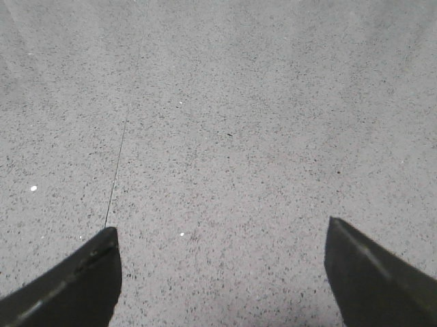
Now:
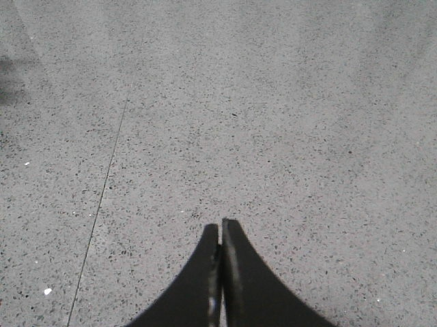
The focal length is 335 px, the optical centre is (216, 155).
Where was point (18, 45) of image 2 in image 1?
[16, 62]
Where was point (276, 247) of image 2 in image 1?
[269, 268]
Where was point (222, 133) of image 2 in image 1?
[218, 154]
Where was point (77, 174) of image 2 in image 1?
[82, 198]
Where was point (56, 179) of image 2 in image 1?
[62, 204]
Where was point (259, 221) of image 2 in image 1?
[254, 243]
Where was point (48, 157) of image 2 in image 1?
[53, 181]
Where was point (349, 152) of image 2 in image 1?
[338, 172]
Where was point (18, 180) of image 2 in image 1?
[26, 205]
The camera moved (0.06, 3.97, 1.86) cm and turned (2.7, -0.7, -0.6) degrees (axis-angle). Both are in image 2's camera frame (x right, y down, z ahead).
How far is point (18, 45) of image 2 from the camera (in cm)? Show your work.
In image 1: (16, 62)
Lens distortion: small
With the camera's turn undone = (16, 62) rotated by (-2.7, 0.7, 0.6) degrees = (25, 77)
Parallax in y = 77 - 45 = 32 px
Pixels from centre = 77 - 155 = -78 px
Depth = (focal length · move down - pixels from centre · move ahead) / parallax = (335 · 3.97 - (-78) · 1.86) / 32 = (1329.95 - (-145.08)) / 32 = 1475.03 / 32 = 46.1 cm
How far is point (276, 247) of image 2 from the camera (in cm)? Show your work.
In image 1: (269, 268)
Lens distortion: small
With the camera's turn undone = (269, 268) rotated by (-2.7, 0.7, 0.6) degrees = (273, 287)
Parallax in y = 287 - 247 = 40 px
Pixels from centre = 287 - 155 = 132 px
Depth = (focal length · move down - pixels from centre · move ahead) / parallax = (335 · 3.97 - 132 · 1.86) / 40 = (1329.95 - 245.52) / 40 = 1084.43 / 40 = 27.1 cm
